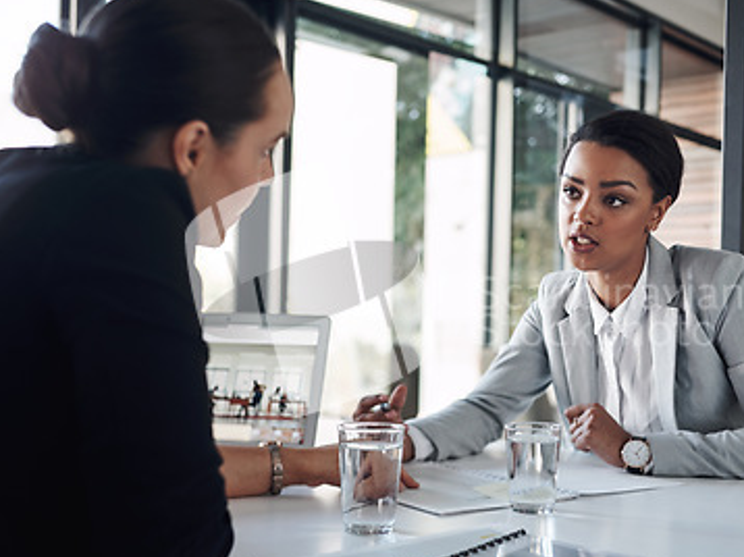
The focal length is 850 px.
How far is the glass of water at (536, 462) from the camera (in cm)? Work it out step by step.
Opposite edges: (531, 422), (531, 513)
Real size ≈ 12.3 cm
Apparent size = 513 - 422 = 91 px
Distance from the camera = focal length × real size / apparent size = 850 × 12.3 / 91 = 114.9 cm
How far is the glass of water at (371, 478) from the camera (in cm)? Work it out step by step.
Opposite edges: (371, 423), (371, 534)
Real size ≈ 13.4 cm
Apparent size = 534 - 423 = 111 px
Distance from the camera = focal length × real size / apparent size = 850 × 13.4 / 111 = 102.6 cm
